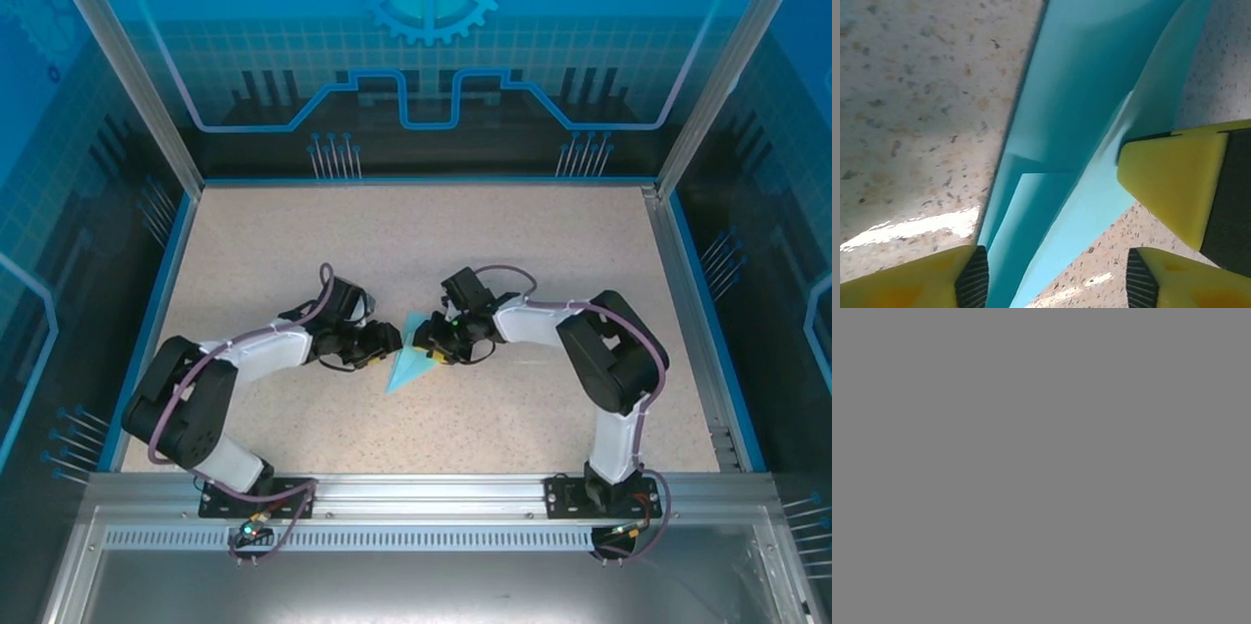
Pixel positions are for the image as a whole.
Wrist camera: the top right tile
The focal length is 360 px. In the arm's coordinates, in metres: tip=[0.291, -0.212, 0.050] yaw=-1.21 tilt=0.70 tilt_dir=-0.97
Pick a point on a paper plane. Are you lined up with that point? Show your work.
Paper plane: pixel (1098, 78)
Spot straight below the gripper: (983, 202)
Gap right in the image ≈ 0.052 m
Gap up in the image ≈ 0.037 m
Image right, in the arm's axes = (cos(yaw), sin(yaw)) = (cos(-1.21), sin(-1.21)) = (0.353, -0.936)
Image up, in the arm's axes = (-sin(yaw), cos(yaw)) = (0.936, 0.353)
Move = gap right · image right + gap up · image up = 0.052 · (0.353, -0.936) + 0.037 · (0.936, 0.353) = (0.053, -0.036) m
Goal = tip + move = (0.291, -0.212) + (0.053, -0.036) = (0.344, -0.248) m
Distance to move = √(0.053² + (-0.036)²) = 0.064 m
Lined up (within 0.02 m)? 0.064 ≥ 0.02, so no
